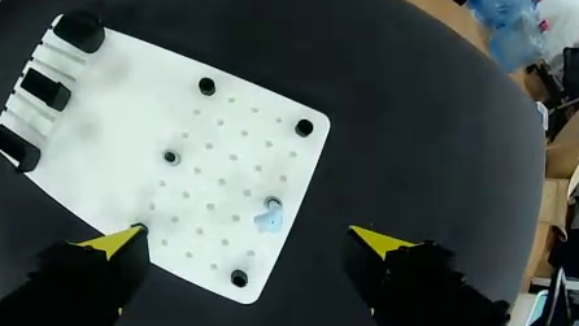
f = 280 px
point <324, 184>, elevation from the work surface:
0 mm
